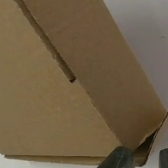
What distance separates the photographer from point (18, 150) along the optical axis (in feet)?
0.904

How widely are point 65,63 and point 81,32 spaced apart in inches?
0.58

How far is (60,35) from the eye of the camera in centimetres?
14.4

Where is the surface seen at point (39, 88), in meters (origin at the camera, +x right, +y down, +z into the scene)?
(-0.021, 0.003, 0.176)

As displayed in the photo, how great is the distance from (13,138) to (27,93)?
0.272ft

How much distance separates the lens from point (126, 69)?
0.153 meters

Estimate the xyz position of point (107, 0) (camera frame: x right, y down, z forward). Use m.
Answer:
(0.018, -0.062, 0.259)

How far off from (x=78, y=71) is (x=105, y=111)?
2.1 cm

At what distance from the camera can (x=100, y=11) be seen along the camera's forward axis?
15.0cm

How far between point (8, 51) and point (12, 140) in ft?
0.359

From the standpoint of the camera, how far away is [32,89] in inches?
7.22

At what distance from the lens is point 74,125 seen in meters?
0.173

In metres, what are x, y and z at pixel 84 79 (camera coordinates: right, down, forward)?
(0.001, -0.002, 0.146)

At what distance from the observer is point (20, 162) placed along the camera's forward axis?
344 mm

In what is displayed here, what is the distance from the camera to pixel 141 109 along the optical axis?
6.09 inches

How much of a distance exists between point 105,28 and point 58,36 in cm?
2.1

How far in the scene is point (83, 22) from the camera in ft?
0.482
